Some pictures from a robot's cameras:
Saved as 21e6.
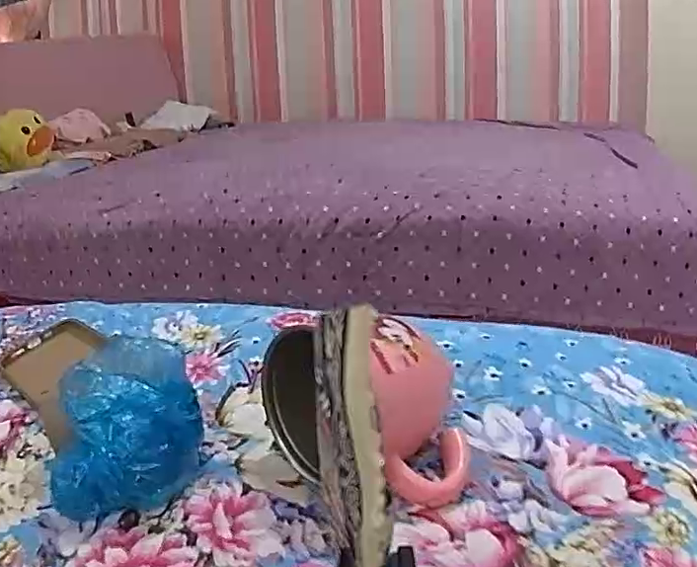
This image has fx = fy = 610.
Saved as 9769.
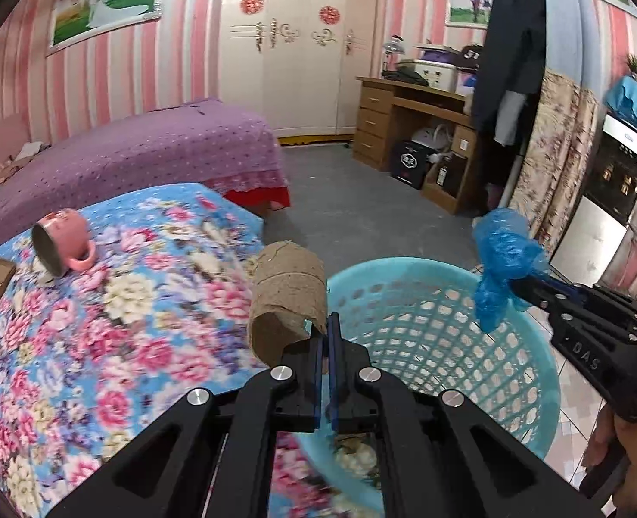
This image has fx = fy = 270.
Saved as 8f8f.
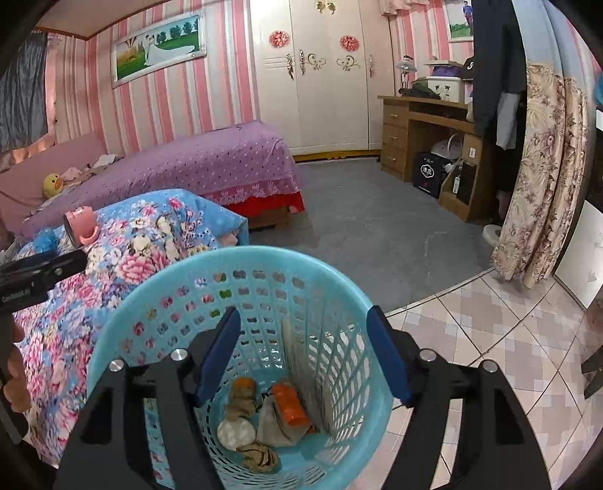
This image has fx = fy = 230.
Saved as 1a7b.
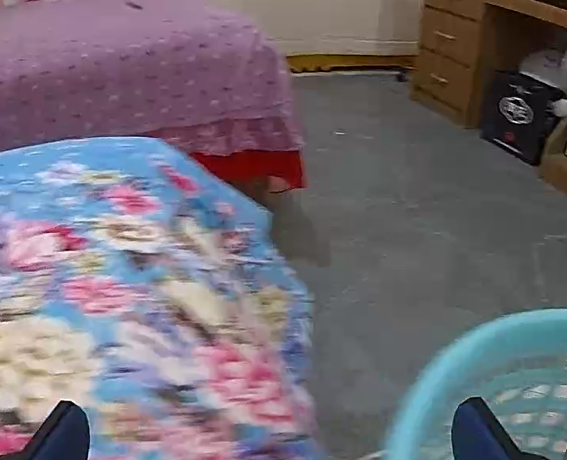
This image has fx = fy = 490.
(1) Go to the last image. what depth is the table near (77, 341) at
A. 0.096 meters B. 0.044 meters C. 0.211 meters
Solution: C
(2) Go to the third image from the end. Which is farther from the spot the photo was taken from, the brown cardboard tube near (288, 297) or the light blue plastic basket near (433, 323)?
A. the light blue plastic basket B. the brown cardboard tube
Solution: A
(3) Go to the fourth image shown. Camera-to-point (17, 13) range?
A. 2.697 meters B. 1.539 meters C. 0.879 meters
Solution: B
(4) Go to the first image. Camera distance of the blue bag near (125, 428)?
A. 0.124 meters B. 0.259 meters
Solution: B
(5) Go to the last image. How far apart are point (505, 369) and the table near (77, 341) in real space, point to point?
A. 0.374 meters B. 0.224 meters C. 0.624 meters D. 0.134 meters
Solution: B
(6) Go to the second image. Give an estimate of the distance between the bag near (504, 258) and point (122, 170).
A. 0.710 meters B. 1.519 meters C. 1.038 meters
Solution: C
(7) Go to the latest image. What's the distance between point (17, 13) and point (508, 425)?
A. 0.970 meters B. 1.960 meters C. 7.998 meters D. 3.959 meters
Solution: B
